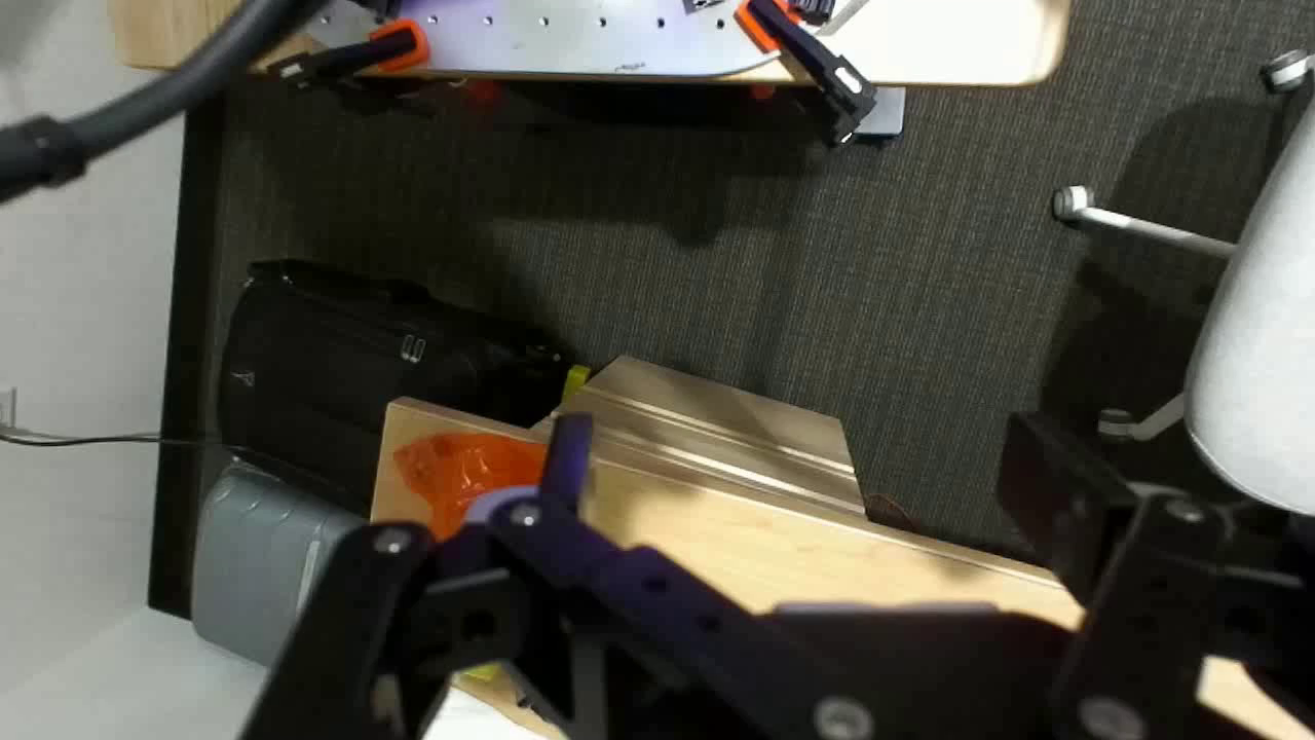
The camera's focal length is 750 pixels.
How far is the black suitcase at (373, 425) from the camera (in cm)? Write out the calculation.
Physical size ≈ 41.6 cm
Opposite edges: (346, 508), (420, 286)
Size in the image = √((420 - 346)² + (508 - 286)²) = 234 px
Depth = focal length × physical size / size in the image = 750 × 41.6 / 234 = 133.3 cm
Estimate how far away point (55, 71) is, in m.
1.051
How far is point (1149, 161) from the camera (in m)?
1.210
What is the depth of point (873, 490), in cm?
137.7
